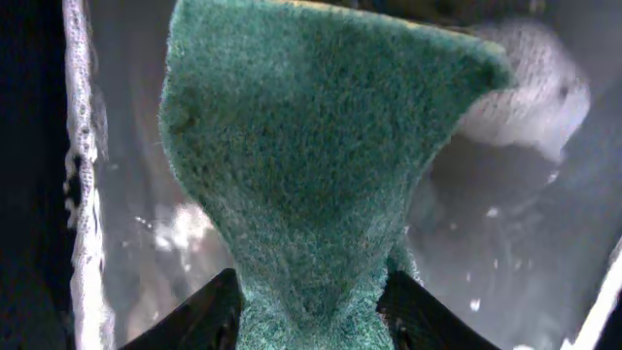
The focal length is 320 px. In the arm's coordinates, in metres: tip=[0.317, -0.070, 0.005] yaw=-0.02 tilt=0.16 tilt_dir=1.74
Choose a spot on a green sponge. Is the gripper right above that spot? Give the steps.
Green sponge: pixel (311, 145)
Where the gripper would land: (310, 287)
Gap right in the image ≈ 0.000 m
Gap up in the image ≈ 0.044 m
Image right, in the arm's axes = (cos(yaw), sin(yaw)) = (cos(-0.02), sin(-0.02)) = (1.000, -0.020)
Image up, in the arm's axes = (-sin(yaw), cos(yaw)) = (0.020, 1.000)
Move = gap right · image right + gap up · image up = 0.000 · (1.000, -0.020) + 0.044 · (0.020, 1.000) = (0.001, 0.044) m
Target = tip + move = (0.317, -0.070) + (0.001, 0.044) = (0.318, -0.026) m
Length of the move = √(0.001² + 0.044²) = 0.044 m
Lined up (within 0.02 m)? 0.044 ≥ 0.02, so no
